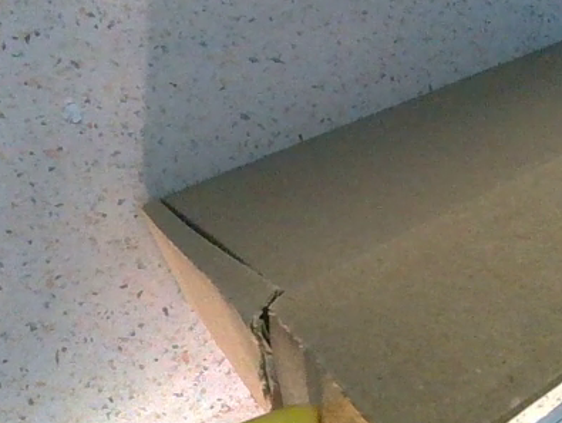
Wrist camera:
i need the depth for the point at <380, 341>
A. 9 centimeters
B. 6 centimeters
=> A
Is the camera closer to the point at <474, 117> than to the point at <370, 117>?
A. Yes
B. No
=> A
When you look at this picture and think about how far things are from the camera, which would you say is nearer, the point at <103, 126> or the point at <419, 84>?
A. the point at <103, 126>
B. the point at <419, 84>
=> A
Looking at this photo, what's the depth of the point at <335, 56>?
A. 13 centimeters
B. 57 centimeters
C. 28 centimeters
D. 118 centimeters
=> C
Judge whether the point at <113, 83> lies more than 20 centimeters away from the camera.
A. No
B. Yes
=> B
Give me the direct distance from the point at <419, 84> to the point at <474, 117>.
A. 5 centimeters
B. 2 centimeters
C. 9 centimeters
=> C
